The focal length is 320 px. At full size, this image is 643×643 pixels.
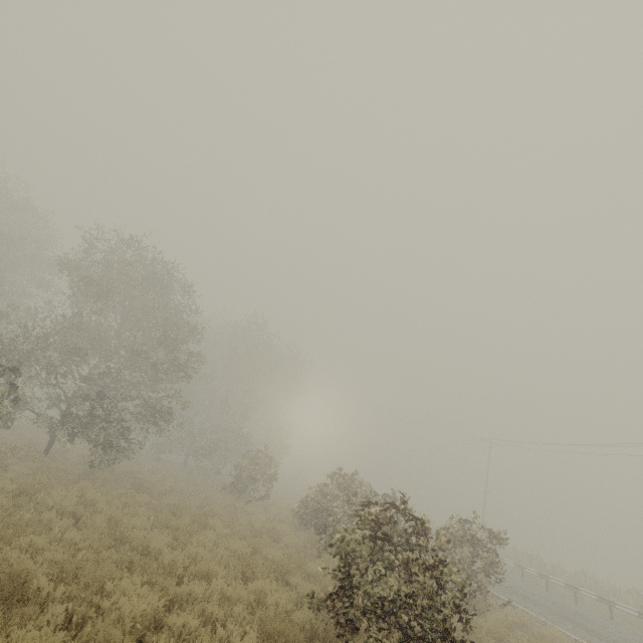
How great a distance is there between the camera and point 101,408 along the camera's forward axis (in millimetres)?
15078

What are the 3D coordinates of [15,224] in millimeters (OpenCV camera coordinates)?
(-22466, -7120, 23609)

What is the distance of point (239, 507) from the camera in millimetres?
17812

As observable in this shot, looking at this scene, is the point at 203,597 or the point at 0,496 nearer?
the point at 203,597

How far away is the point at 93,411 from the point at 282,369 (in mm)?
27810

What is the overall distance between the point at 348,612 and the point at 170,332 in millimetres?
14776

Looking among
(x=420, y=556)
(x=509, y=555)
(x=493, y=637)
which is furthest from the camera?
(x=509, y=555)

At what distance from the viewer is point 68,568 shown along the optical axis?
559cm

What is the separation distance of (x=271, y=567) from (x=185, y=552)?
86.5 inches

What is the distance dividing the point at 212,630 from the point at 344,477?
474 inches

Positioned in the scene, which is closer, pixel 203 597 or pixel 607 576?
pixel 203 597

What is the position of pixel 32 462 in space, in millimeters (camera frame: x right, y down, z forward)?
(-12087, 5907, 13453)

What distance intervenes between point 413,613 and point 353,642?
117 cm

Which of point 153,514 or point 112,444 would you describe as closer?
point 153,514

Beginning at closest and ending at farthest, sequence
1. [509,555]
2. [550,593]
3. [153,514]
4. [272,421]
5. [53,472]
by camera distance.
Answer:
[153,514] < [53,472] < [550,593] < [509,555] < [272,421]

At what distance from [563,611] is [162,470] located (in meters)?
24.6

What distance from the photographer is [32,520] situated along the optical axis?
767 centimetres

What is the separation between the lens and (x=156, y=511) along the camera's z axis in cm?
1162

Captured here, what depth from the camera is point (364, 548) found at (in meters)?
7.11

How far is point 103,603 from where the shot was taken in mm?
4711

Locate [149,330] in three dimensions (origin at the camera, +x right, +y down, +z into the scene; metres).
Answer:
(-9.18, 0.45, 17.12)

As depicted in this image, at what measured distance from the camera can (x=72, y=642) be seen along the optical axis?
4.06m

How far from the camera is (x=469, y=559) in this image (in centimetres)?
1088
